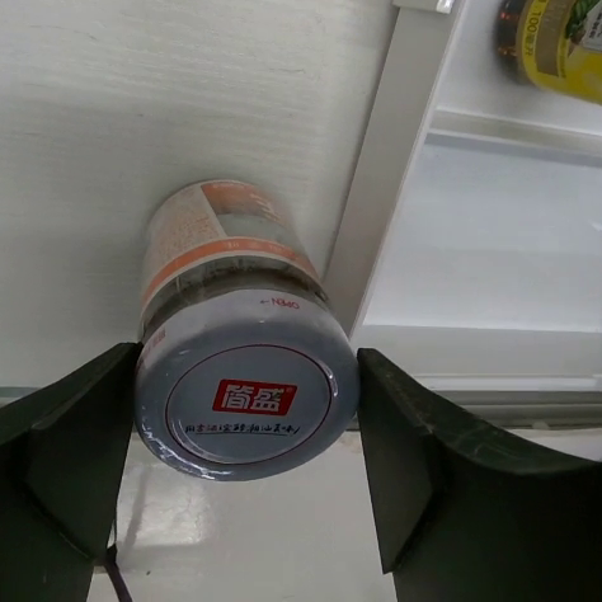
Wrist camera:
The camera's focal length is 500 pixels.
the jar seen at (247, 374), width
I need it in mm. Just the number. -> 54
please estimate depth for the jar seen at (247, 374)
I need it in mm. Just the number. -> 123
